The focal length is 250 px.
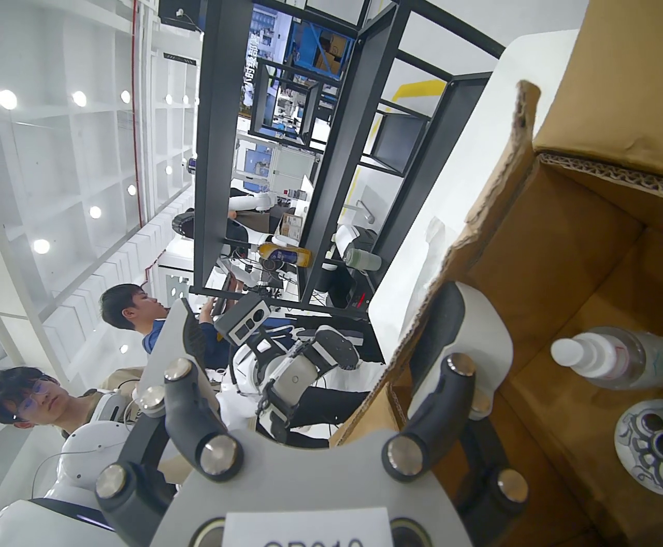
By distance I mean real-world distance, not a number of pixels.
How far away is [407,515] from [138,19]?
16.667ft

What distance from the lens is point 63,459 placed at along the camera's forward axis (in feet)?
1.163

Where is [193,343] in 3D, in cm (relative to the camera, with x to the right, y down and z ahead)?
(-5.0, 2.7, 9.3)

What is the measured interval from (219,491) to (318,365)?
0.272 meters

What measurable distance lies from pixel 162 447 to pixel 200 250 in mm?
646

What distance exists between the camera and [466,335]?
7.4cm

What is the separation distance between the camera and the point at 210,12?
41.8 centimetres

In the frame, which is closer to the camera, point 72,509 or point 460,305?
point 460,305

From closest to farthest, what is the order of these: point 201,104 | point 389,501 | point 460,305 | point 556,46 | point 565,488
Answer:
point 389,501 < point 460,305 < point 565,488 < point 556,46 < point 201,104

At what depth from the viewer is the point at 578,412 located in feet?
0.693

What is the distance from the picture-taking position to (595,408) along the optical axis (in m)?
0.200

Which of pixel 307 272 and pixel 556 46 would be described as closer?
pixel 556 46

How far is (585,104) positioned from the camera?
0.114 m

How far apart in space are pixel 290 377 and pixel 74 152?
4.308 m

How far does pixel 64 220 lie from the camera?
9.500ft

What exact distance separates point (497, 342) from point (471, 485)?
4.0 centimetres

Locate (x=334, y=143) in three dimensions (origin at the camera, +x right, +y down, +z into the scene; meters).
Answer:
(0.024, -0.392, 0.755)

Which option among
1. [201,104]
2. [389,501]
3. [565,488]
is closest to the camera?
[389,501]

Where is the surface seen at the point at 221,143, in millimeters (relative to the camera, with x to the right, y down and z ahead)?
(-265, -322, 610)

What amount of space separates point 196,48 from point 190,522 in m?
4.851

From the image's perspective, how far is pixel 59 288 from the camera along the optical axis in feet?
9.700

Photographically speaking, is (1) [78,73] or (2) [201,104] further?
(1) [78,73]

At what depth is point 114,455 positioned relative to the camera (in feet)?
1.331
